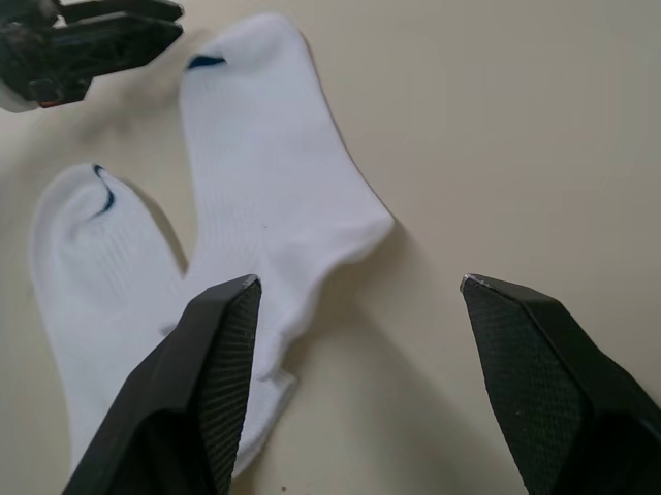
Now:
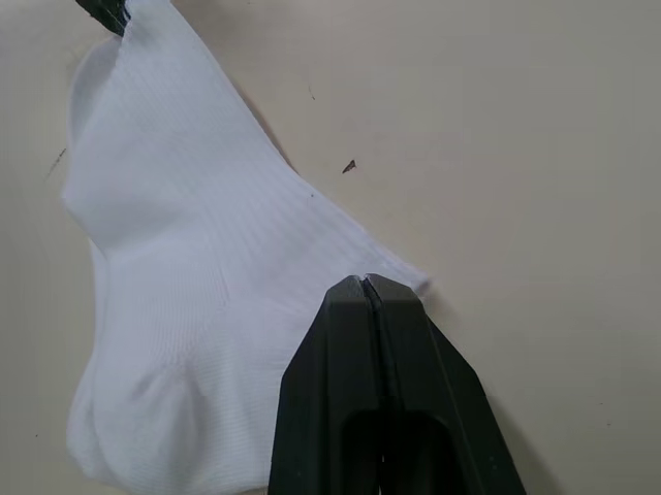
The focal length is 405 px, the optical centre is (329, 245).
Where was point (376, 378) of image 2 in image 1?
on the gripper
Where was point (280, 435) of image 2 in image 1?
on the gripper
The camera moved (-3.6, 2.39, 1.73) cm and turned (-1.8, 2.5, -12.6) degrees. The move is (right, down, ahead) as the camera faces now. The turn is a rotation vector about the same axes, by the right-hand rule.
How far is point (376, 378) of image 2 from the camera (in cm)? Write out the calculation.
In image 1: it moves with the camera, so can't triangulate
Estimated depth: about 6.2 cm
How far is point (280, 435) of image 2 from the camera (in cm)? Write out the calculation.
In image 1: it moves with the camera, so can't triangulate
Estimated depth: about 5.8 cm
